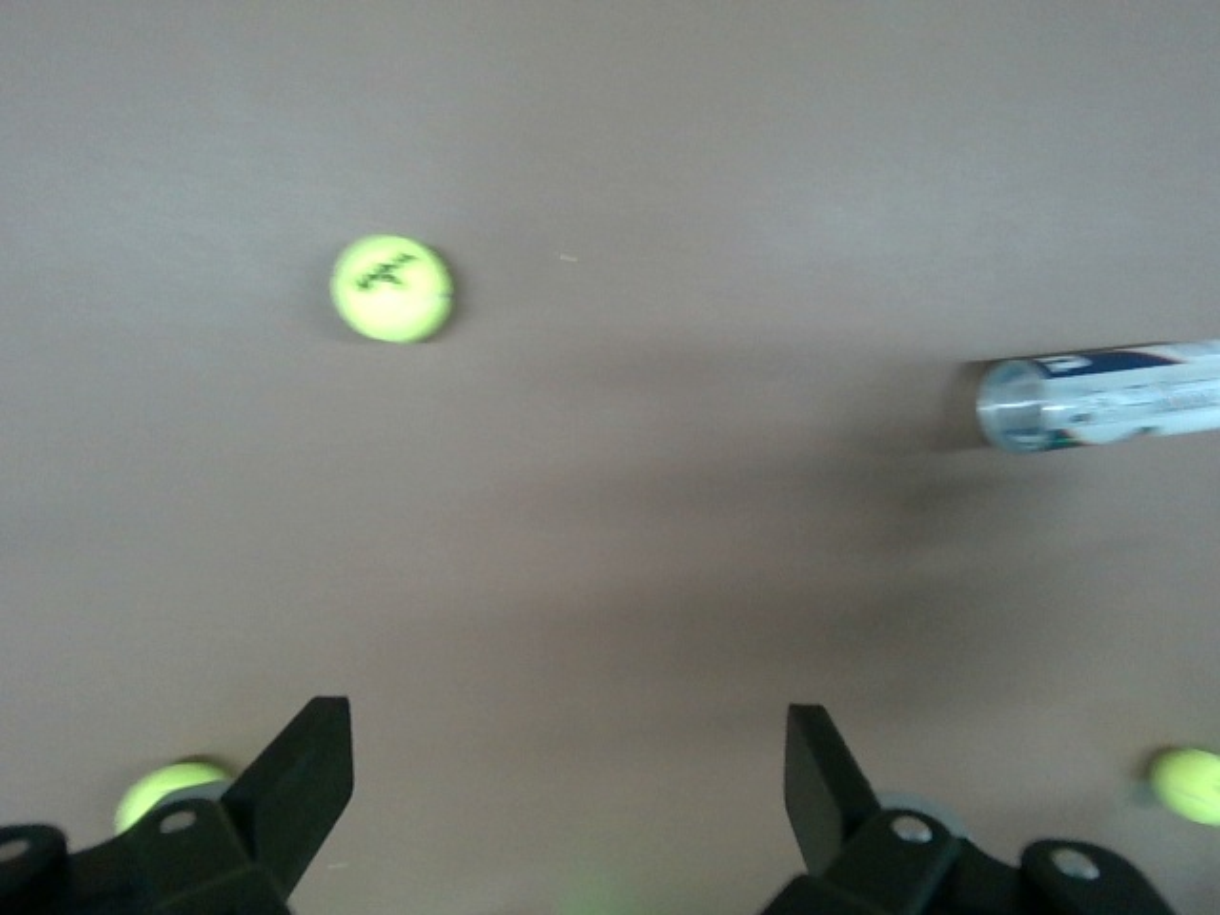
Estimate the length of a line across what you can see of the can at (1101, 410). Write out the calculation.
True span ≈ 7.2 cm
Opposite edges: (1095, 352), (1105, 443)
Span in pixels = √((1105 − 1095)² + (443 − 352)²) = 92 px
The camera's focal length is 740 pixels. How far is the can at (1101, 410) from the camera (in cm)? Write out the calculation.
Distance from the camera = focal length × true span ÷ span in pixels = 740 × 7.2 ÷ 92 = 57.9 cm
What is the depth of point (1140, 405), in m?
0.56
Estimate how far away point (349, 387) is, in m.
0.53
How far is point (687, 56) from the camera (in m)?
0.52
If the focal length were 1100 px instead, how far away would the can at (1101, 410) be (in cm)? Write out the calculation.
Distance from the camera = focal length × true span ÷ span in pixels = 1100 × 7.2 ÷ 92 = 86.1 cm
